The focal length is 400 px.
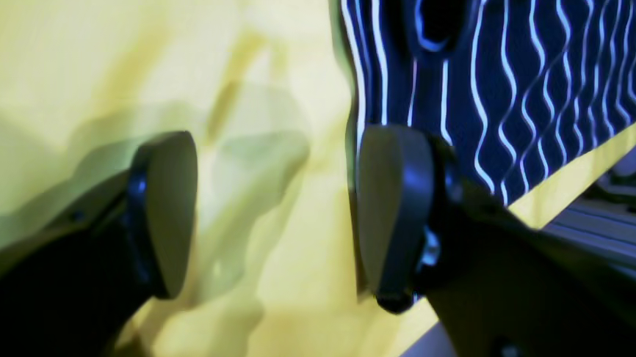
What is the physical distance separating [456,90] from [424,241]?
0.12 meters

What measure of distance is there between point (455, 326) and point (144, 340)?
0.09 meters

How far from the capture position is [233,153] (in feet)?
0.40

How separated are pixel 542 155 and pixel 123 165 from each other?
24.7 centimetres

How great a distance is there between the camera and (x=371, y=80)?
0.15 metres

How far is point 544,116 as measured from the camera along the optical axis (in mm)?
251

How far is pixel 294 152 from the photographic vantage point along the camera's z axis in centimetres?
13.6

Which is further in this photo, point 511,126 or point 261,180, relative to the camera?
point 511,126

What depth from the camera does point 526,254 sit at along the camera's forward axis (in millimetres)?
69

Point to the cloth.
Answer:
(30, 21)

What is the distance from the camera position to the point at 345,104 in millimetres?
145

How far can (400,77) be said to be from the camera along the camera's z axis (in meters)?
0.16

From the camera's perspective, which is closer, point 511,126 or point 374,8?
point 374,8

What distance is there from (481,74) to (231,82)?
0.13 m

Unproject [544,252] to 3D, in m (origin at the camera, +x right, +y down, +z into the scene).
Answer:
(0.036, 0.012, 0.067)

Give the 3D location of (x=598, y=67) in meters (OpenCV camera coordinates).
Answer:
(0.190, -0.076, 0.285)

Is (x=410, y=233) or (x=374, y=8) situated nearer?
(x=410, y=233)

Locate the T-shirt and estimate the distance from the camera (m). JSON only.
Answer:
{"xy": [543, 59], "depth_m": 0.234}

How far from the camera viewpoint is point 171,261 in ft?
0.29
